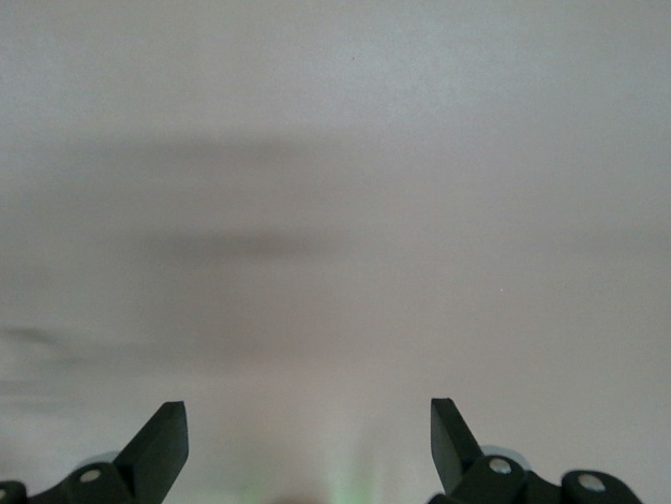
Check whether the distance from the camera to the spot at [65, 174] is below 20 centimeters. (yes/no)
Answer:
no
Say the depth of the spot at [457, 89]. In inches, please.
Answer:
18.1 inches
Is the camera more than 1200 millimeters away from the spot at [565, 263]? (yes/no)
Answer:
no
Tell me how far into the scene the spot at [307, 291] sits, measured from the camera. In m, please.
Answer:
0.540 meters
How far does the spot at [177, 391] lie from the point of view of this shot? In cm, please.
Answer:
59.1 centimeters
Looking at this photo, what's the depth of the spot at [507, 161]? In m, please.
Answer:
0.486 meters
